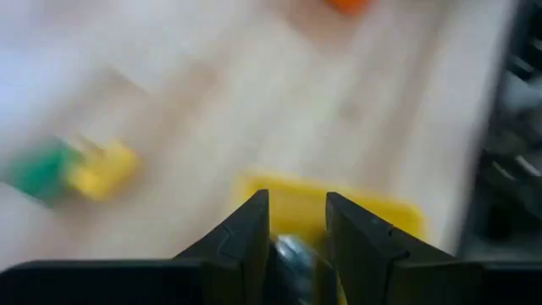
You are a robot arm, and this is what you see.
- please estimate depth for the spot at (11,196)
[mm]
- 164 millimetres
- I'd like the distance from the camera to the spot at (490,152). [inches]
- 11.1 inches
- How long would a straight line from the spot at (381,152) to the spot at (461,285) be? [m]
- 0.208 metres
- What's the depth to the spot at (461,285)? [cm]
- 3.9 centimetres
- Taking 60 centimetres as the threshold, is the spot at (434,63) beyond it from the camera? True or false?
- false
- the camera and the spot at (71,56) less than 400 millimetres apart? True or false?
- true
